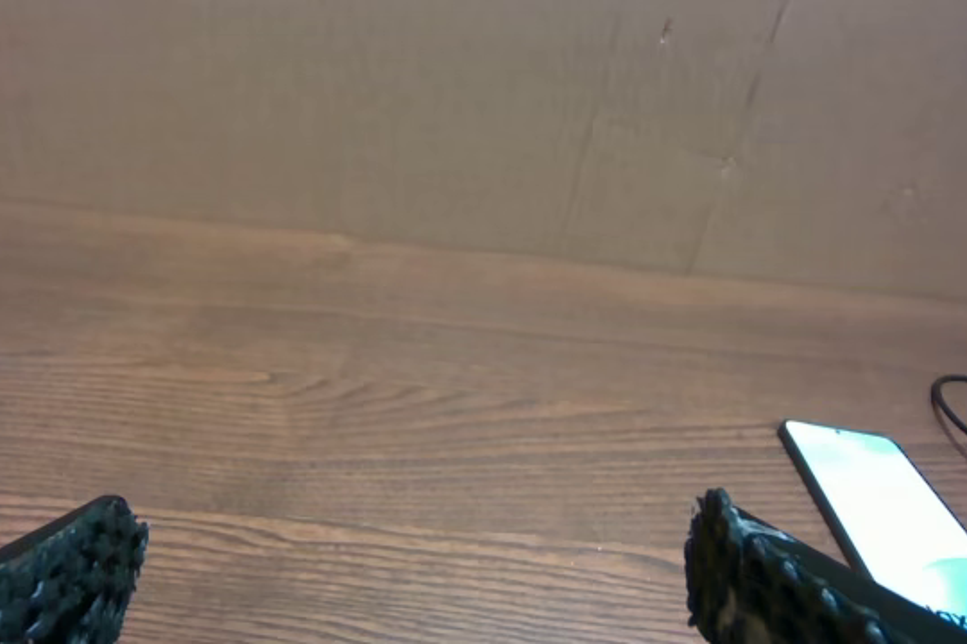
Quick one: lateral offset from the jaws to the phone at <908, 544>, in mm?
Right 267 millimetres.
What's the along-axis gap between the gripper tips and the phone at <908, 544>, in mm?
Approximately 160 millimetres.
